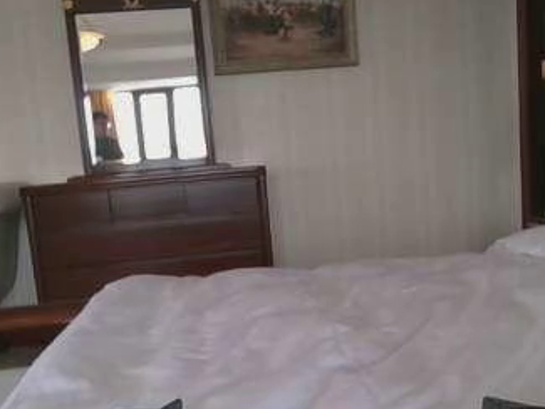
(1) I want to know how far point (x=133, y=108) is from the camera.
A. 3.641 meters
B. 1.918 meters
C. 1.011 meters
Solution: A
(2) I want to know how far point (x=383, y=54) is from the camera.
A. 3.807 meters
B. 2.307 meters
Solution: A
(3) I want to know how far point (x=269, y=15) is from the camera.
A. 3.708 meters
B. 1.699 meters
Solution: A
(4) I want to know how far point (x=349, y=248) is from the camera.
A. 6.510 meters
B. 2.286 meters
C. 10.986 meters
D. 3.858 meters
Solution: D
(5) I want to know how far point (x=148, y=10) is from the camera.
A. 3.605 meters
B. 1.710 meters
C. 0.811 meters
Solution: A
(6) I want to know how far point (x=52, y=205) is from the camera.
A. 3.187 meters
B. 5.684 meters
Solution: A
